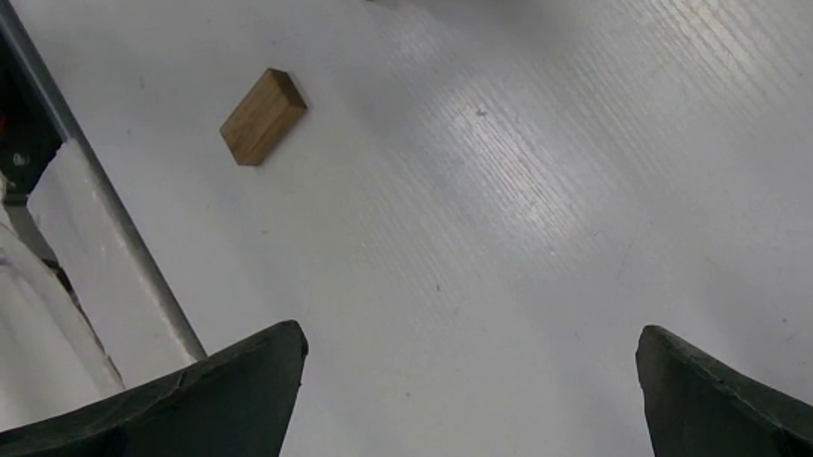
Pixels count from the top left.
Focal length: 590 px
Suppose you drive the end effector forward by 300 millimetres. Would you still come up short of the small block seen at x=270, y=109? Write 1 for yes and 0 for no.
0
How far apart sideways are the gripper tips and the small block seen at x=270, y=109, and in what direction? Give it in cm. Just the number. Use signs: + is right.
-13.0
